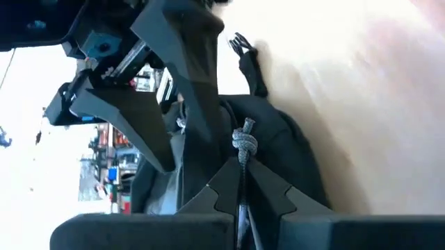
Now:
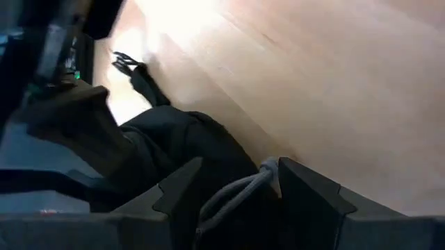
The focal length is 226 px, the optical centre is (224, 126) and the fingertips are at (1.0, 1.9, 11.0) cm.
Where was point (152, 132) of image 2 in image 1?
[242, 117]
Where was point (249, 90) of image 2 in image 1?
[332, 101]
